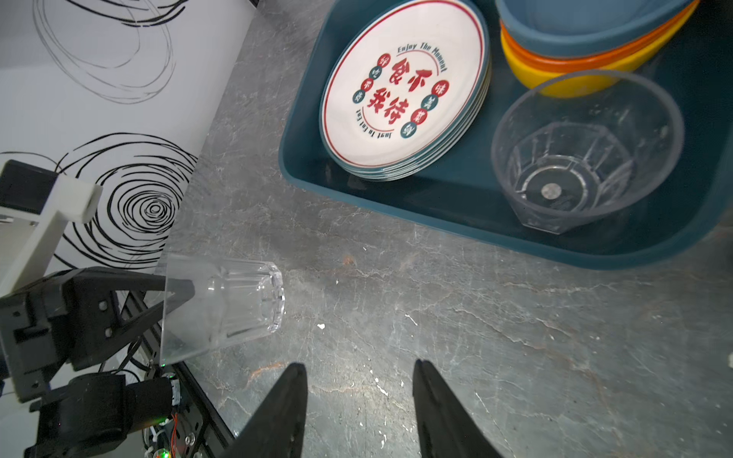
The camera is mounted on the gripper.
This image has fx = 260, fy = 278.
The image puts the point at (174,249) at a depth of 550 millimeters.
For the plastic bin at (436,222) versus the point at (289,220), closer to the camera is the plastic bin at (436,222).
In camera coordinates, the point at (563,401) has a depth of 192 millimeters.
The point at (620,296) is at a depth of 188 millimeters.
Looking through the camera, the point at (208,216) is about 508 millimeters away.
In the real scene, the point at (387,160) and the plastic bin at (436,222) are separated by 98 millimeters, point to point.
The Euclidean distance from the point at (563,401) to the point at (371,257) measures 199 millimeters.
